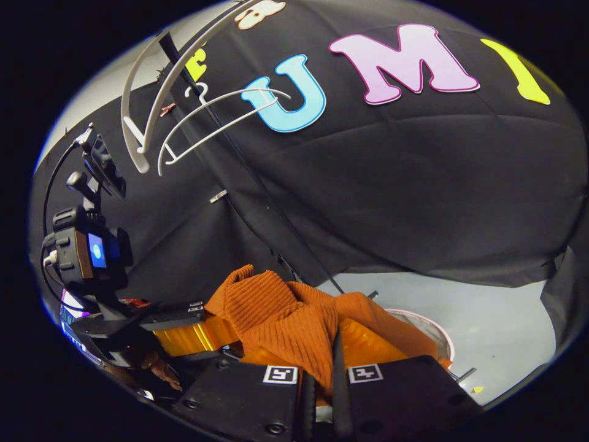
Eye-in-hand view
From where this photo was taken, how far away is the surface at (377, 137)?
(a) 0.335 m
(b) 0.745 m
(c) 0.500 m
c

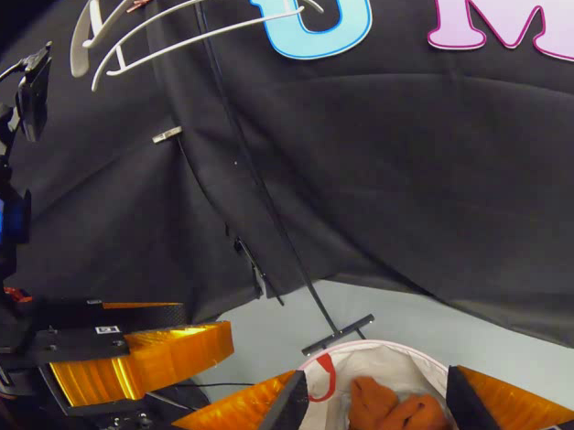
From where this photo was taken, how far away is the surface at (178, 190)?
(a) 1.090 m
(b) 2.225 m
a

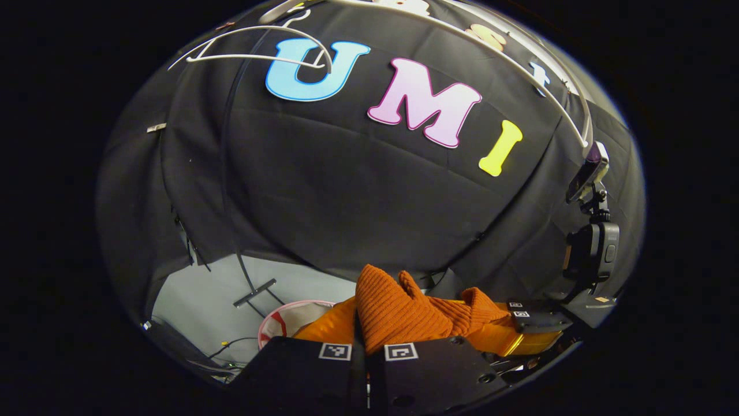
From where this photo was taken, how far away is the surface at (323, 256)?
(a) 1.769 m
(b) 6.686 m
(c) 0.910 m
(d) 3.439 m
c

